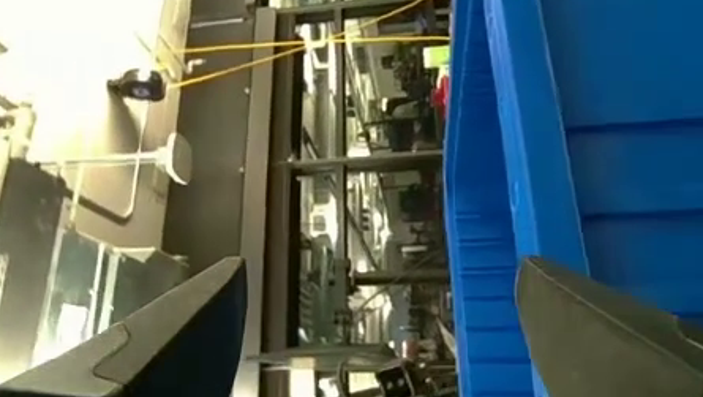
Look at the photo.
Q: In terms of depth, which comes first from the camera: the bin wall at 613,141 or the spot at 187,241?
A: bin wall at 613,141
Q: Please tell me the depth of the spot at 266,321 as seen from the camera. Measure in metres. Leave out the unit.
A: 3.678
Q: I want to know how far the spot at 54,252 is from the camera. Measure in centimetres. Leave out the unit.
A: 246.6
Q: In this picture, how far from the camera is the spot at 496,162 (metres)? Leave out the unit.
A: 0.539
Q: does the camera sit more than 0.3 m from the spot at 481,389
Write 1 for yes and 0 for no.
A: 1
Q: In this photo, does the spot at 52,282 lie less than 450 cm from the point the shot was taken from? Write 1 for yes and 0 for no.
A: 1
